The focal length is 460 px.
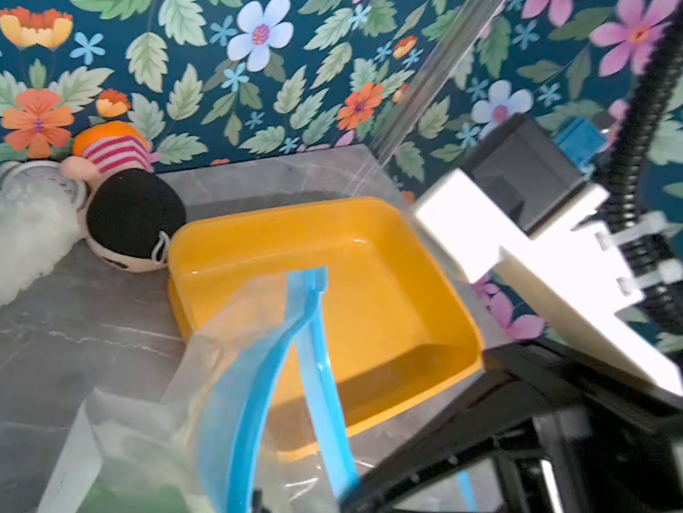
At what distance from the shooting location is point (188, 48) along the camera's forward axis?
49.6 centimetres

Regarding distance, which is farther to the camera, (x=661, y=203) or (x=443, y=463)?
(x=661, y=203)

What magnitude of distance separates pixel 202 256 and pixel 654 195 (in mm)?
565

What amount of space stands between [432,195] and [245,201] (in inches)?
19.81

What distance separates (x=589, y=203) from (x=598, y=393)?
0.177 ft

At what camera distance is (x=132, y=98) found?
1.617ft

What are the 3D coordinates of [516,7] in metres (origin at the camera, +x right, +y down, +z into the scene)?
(0.234, -0.326, 0.715)

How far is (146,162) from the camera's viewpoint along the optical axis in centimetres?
48.9

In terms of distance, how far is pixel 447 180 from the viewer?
0.515 ft

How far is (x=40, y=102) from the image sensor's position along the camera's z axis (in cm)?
42.7

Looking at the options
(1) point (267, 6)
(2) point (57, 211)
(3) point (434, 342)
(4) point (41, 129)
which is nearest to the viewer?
(2) point (57, 211)

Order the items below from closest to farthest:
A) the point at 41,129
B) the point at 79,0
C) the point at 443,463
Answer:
the point at 443,463 < the point at 79,0 < the point at 41,129

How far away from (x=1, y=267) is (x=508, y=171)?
35.1 centimetres

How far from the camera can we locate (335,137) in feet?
2.630

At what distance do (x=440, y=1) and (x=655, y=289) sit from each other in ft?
2.129

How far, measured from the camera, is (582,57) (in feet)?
2.224

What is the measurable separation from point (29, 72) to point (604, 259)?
1.568 ft

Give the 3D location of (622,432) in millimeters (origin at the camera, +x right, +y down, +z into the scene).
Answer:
(78, 47, 147)

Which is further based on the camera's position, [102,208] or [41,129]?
[41,129]

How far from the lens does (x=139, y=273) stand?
48.7 cm

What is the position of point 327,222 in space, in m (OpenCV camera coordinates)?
(-0.026, -0.042, 0.617)

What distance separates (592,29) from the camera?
2.182 feet

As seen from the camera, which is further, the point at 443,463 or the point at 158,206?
the point at 158,206
